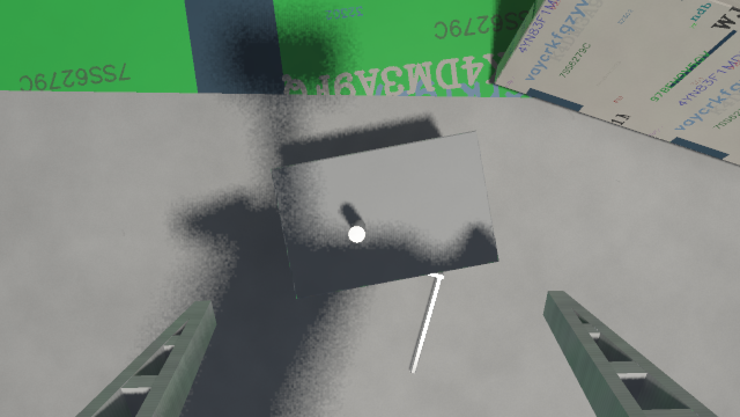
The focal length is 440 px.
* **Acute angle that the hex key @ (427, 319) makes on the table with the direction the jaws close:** 73°
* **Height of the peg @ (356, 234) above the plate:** 28 millimetres
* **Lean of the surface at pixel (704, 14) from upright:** 30°
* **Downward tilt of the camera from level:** 87°
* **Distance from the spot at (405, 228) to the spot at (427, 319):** 86 millimetres
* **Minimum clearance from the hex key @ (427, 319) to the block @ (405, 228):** 6 millimetres
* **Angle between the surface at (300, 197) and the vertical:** 90°
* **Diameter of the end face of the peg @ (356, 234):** 5 millimetres
